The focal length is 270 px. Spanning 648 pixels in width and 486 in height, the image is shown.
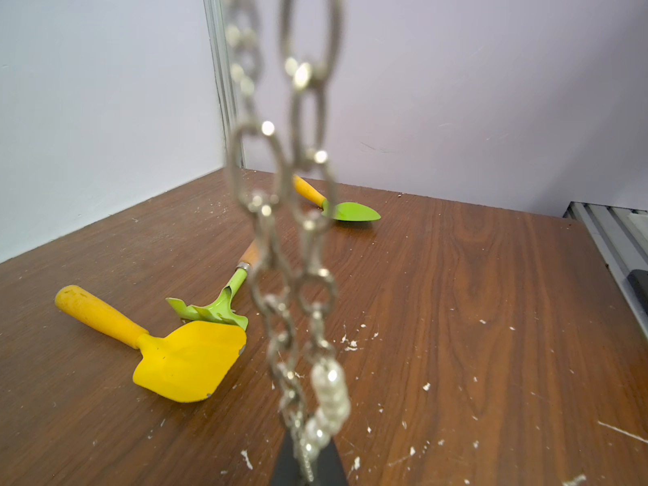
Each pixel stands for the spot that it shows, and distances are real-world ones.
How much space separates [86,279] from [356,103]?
0.531m

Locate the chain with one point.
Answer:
[290, 252]

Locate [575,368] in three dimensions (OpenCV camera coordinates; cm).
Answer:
(20.2, 9.5, 23.2)

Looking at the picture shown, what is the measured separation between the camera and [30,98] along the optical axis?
36.3cm

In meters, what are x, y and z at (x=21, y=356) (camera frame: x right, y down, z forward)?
(-0.274, 0.095, 0.217)

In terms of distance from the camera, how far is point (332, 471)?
64 mm

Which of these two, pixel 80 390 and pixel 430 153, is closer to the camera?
pixel 80 390

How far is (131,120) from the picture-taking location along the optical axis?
0.488 m

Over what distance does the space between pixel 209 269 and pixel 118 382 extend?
145mm

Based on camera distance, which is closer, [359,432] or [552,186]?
[359,432]

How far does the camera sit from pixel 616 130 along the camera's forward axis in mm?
453

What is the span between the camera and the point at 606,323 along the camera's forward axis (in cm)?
27.4

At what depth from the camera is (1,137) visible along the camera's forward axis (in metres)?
0.341

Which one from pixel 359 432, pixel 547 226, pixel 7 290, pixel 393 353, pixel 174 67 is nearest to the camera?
pixel 359 432

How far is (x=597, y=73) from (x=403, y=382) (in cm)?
51.0

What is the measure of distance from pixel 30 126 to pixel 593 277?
0.752 meters

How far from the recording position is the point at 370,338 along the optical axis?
246 mm

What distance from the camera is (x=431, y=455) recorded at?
172 mm
